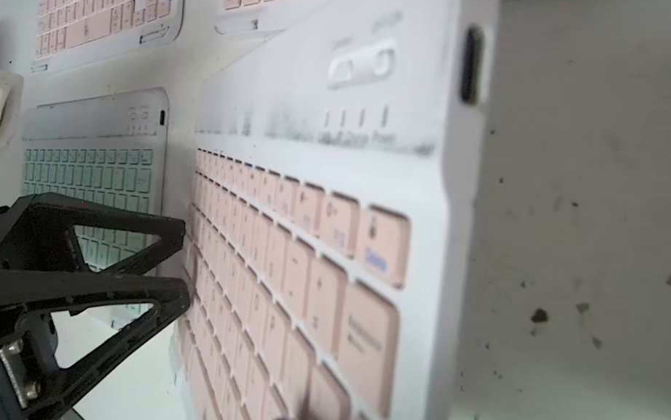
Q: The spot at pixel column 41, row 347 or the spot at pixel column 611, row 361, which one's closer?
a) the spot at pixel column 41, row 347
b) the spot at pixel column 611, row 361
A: b)
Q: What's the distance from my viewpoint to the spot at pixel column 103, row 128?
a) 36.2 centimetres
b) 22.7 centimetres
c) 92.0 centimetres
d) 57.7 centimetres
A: a)
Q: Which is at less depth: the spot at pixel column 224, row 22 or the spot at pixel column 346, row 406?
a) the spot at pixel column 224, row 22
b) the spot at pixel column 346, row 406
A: b)
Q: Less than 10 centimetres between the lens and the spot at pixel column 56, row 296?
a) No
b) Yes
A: a)
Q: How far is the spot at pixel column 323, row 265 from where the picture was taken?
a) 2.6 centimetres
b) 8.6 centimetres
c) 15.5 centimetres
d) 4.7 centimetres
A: b)
